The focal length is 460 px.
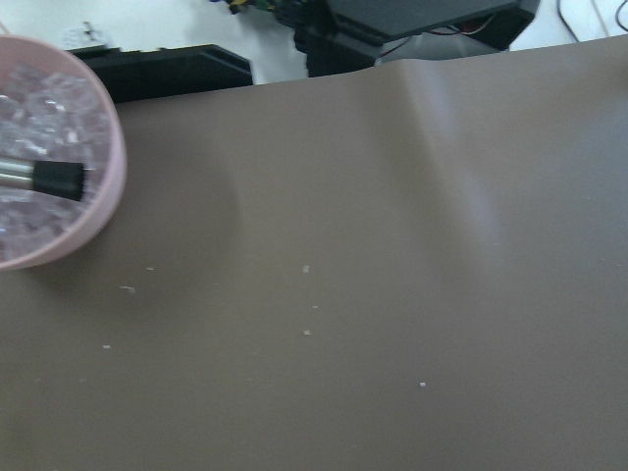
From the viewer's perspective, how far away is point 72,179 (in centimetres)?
35.7

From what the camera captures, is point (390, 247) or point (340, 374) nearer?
point (340, 374)

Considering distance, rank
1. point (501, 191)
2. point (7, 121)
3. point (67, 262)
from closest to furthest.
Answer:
1. point (7, 121)
2. point (67, 262)
3. point (501, 191)

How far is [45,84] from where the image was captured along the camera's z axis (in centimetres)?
40.4

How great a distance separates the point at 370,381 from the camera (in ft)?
1.381

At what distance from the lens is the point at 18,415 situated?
0.401 meters

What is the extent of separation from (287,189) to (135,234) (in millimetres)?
155

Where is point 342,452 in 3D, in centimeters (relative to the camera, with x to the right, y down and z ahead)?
(2.5, 19.0, 40.5)

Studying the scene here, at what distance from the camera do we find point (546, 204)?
47.4cm

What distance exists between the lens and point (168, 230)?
450mm

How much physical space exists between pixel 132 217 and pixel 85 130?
0.303 ft

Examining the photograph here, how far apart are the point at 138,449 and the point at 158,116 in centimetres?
32.4

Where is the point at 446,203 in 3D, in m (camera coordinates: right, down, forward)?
(0.136, -0.036, 0.469)

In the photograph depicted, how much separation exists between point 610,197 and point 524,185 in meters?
0.093

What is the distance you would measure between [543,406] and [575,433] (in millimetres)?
36

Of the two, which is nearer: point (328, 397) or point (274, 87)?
point (328, 397)

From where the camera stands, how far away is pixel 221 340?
1.393 ft

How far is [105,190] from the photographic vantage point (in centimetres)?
36.4

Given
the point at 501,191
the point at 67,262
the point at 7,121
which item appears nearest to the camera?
the point at 7,121

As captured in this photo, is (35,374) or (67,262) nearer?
(35,374)

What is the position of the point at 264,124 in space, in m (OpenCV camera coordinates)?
(-0.053, -0.121, 0.483)

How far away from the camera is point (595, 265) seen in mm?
459

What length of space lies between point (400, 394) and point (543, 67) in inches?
15.56
